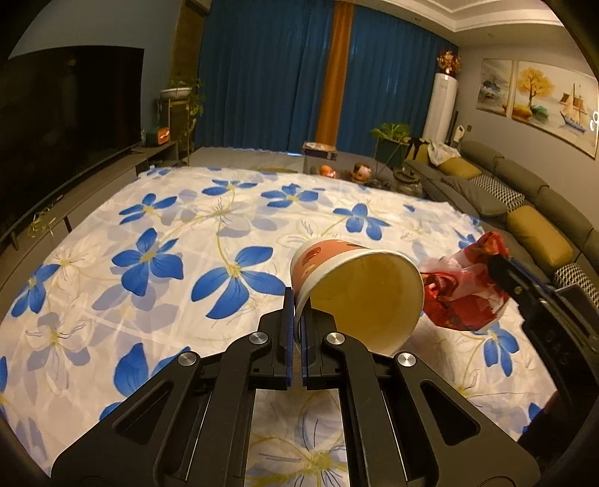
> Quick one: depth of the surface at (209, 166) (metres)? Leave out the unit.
2.31
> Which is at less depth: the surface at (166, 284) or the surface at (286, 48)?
surface at (166, 284)
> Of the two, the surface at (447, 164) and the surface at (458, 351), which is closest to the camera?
surface at (458, 351)
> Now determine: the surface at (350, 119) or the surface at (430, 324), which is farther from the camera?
surface at (350, 119)
